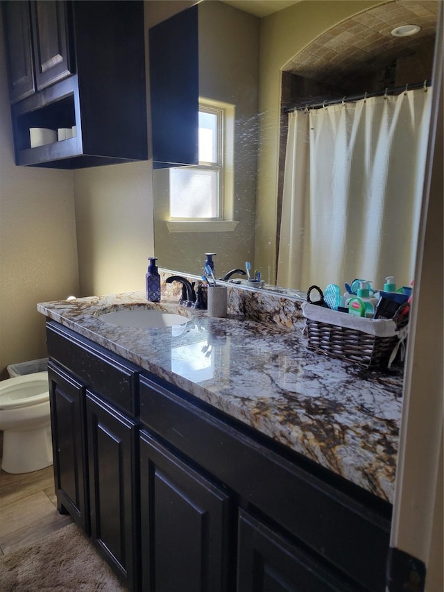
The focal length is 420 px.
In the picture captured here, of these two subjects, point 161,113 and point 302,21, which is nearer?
point 302,21

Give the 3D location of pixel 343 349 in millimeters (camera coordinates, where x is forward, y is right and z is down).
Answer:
(1088, 315, 139)

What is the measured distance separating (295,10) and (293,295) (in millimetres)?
944

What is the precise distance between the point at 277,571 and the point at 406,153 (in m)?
1.04

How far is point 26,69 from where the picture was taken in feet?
6.63

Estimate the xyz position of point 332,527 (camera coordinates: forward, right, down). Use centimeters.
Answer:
(69, 18, 38)

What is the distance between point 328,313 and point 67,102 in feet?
5.73

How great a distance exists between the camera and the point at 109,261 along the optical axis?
2.36 meters

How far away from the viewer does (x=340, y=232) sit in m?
1.32

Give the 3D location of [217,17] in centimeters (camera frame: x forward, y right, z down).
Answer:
(164, -2, -109)

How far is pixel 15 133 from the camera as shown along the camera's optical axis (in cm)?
228

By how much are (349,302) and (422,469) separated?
76 cm

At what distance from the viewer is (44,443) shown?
2.17 m

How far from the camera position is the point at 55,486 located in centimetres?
181

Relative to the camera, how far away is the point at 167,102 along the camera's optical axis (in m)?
1.88

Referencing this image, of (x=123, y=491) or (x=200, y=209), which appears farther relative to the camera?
(x=200, y=209)

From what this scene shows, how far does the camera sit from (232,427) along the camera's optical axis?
87cm

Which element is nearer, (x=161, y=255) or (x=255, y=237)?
(x=255, y=237)

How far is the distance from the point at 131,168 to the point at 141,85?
0.38 meters

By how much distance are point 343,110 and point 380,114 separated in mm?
130

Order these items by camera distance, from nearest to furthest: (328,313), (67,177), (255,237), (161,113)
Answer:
1. (328,313)
2. (255,237)
3. (161,113)
4. (67,177)

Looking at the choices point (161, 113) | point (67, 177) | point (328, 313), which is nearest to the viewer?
point (328, 313)

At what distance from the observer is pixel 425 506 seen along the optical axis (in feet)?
1.24
